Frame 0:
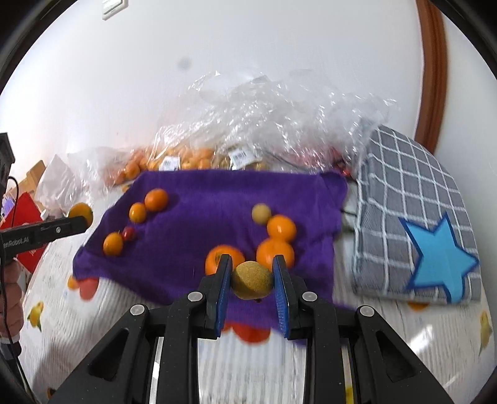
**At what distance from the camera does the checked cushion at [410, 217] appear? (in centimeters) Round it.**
21

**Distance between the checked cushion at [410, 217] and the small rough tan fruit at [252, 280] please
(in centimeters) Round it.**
25

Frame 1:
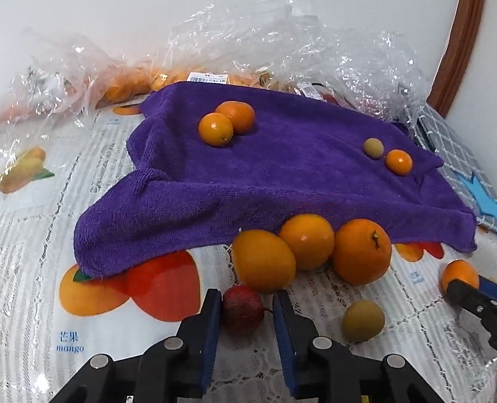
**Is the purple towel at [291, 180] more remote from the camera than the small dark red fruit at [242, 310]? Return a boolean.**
true

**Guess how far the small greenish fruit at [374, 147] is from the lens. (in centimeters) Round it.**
28

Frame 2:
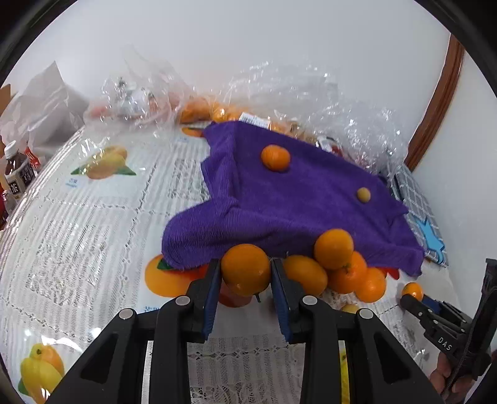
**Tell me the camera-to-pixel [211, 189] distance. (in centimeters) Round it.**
19

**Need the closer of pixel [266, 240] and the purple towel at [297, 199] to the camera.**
pixel [266, 240]

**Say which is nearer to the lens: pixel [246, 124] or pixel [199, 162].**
pixel [199, 162]

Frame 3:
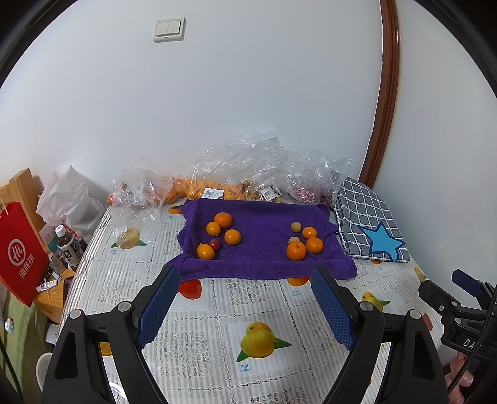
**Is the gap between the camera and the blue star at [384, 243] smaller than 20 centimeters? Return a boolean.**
false

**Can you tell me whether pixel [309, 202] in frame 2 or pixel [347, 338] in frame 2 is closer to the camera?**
pixel [347, 338] in frame 2

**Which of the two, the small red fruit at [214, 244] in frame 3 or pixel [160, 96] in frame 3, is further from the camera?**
pixel [160, 96] in frame 3

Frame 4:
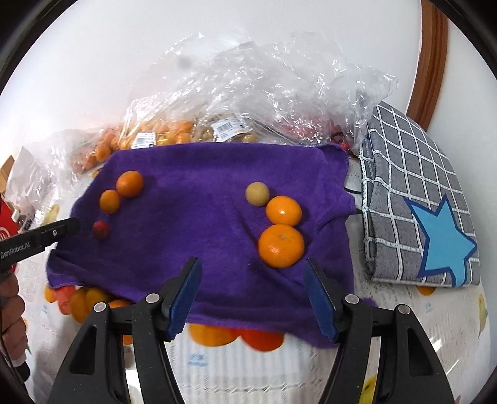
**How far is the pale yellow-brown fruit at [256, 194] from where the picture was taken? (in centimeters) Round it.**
20

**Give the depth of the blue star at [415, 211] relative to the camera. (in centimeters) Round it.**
18

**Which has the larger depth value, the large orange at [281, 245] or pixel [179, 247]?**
pixel [179, 247]

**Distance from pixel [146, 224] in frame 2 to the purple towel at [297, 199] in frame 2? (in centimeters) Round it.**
18

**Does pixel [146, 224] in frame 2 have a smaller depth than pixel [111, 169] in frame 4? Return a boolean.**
true

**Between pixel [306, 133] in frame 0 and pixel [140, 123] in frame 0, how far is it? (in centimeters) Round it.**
43

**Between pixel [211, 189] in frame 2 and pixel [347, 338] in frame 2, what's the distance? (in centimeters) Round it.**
17

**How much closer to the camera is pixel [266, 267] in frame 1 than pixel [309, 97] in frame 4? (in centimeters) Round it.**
11

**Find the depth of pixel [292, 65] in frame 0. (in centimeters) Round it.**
32

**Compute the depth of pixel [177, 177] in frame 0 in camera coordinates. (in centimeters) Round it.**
32

